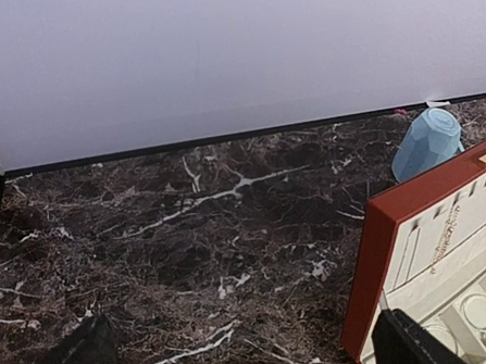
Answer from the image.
(1) Ranking the objects by how close they appear to the image's bottom edge, closest first, does the blue mug rank above the box lid?
Solution: no
(2) Plotting raw top-origin pixel (x, y) centers on a standard y-up chart, which point sits nearer the chart's bottom, the box lid or the blue mug?
Solution: the blue mug
(3) Swiping the blue mug toward the gripper: left or right, from the camera's view?
Solution: left
(4) Tapping the blue mug on its left edge sends it which way, toward the centre or away from the centre of the image?
Solution: away from the centre
